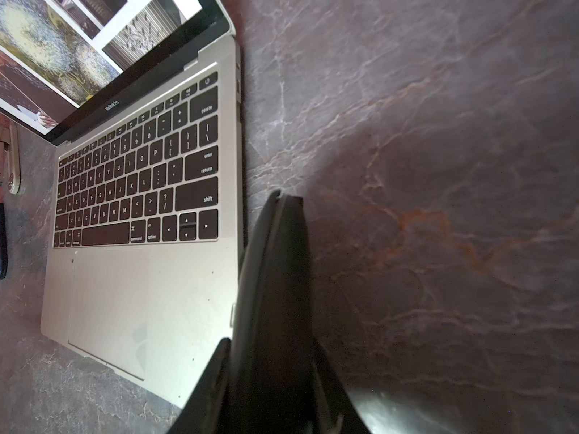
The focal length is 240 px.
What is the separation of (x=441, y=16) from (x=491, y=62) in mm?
27

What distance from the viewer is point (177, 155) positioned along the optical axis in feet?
0.561

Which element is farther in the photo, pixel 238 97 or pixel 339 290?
pixel 238 97

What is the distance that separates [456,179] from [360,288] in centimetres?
5.3

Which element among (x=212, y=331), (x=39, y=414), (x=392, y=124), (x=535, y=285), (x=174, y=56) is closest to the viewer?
(x=535, y=285)

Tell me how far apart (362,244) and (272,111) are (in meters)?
0.085

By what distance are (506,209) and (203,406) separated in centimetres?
11.0

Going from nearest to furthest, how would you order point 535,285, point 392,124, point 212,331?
point 535,285
point 392,124
point 212,331

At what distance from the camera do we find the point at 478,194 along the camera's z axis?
93 mm

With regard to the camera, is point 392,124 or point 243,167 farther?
point 243,167

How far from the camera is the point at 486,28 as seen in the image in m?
0.096

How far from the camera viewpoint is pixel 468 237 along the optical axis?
9.4cm

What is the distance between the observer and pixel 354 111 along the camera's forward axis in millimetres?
117

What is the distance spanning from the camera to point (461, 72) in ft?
0.323

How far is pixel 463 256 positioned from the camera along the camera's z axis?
94mm

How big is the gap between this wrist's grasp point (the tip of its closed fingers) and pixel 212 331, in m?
0.061

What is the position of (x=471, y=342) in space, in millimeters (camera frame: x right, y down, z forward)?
(62, 40, 91)

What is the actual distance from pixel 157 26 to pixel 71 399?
0.335m

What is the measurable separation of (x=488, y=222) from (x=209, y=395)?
0.339ft

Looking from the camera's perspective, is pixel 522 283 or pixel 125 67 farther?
pixel 125 67

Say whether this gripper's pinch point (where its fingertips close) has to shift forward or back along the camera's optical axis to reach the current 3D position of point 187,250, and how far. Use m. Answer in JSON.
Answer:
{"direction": "forward", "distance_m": 0.062}

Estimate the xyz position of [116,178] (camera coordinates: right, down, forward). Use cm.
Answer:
(-16.3, -3.4, 21.2)

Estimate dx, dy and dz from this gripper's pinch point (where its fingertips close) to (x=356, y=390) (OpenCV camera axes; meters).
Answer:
(0.037, 0.019, 0.011)

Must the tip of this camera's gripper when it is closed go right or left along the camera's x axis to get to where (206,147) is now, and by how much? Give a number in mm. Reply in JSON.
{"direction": "left", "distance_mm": 47}

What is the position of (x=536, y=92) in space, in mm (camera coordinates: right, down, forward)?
(81, -39, 88)

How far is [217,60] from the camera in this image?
6.21 inches

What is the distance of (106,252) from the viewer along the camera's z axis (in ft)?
0.693
